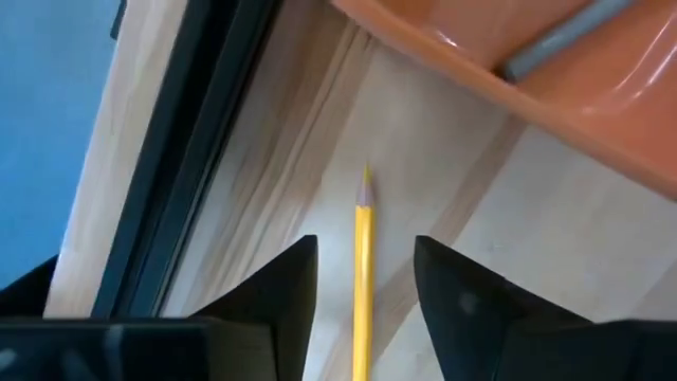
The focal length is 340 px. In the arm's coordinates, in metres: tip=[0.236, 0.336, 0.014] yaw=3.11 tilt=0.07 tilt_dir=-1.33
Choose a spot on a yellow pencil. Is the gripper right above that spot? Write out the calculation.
Yellow pencil: at (362, 277)
Where the gripper would land: (368, 229)
Gap right in the image ≈ -0.001 m
Gap up in the image ≈ -0.020 m
Image right, in the arm's axes = (cos(yaw), sin(yaw)) = (cos(3.11), sin(3.11)) = (-1.000, 0.032)
Image up, in the arm's axes = (-sin(yaw), cos(yaw)) = (-0.032, -1.000)
Move = gap right · image right + gap up · image up = -0.001 · (-1.000, 0.032) + (-0.020) · (-0.032, -1.000) = (0.002, 0.020) m
Goal = tip + move = (0.236, 0.336) + (0.002, 0.020) = (0.238, 0.356) m
Distance to move = √(0.002² + 0.020²) = 0.02010 m
Lined up (within 0.02 m)? 0.02010 ≥ 0.02, so no
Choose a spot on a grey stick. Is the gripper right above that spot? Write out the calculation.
Grey stick: at (561, 41)
Where the gripper would land: (368, 229)
Gap right in the image ≈ 0.063 m
Gap up in the image ≈ 0.066 m
Image right, in the arm's axes = (cos(yaw), sin(yaw)) = (cos(3.11), sin(3.11)) = (-1.000, 0.032)
Image up, in the arm's axes = (-sin(yaw), cos(yaw)) = (-0.032, -1.000)
Move = gap right · image right + gap up · image up = 0.063 · (-1.000, 0.032) + 0.066 · (-0.032, -1.000) = (-0.065, -0.064) m
Goal = tip + move = (0.236, 0.336) + (-0.065, -0.064) = (0.171, 0.272) m
Distance to move = √((-0.065)² + (-0.064)²) = 0.091 m
Lined up (within 0.02 m)? 0.091 ≥ 0.02, so no
